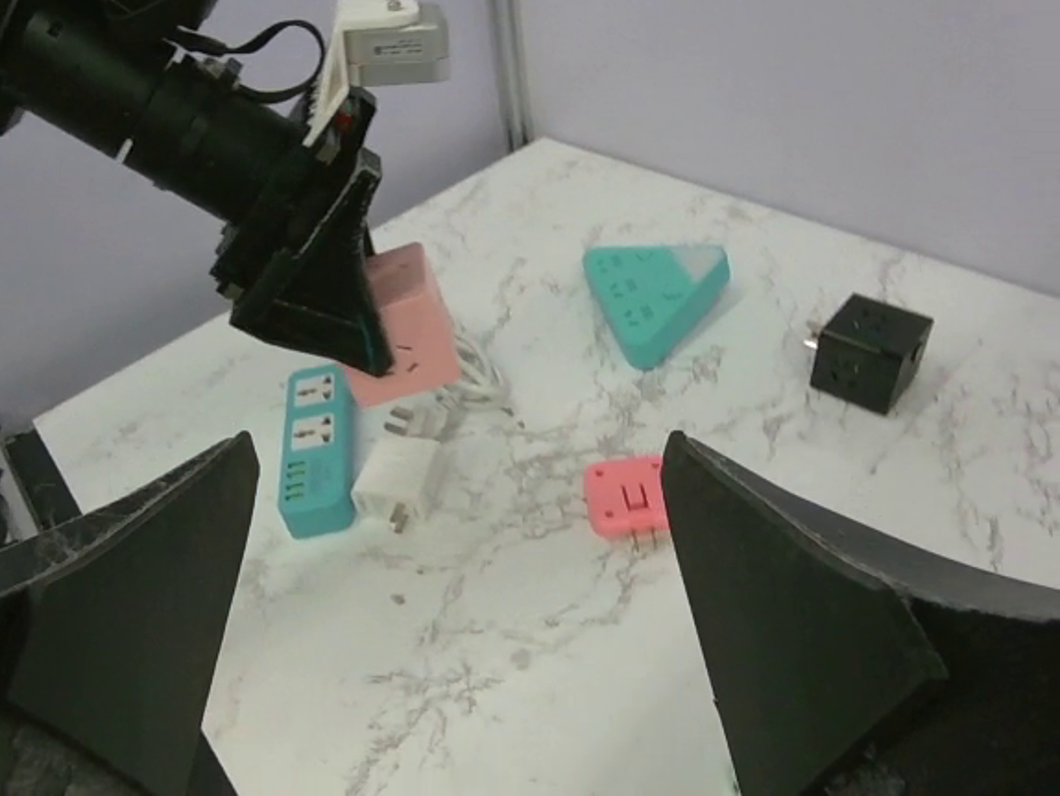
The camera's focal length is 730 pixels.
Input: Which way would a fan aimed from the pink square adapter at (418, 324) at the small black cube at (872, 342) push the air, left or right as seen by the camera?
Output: Right
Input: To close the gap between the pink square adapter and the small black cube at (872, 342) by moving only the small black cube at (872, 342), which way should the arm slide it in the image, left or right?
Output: Left
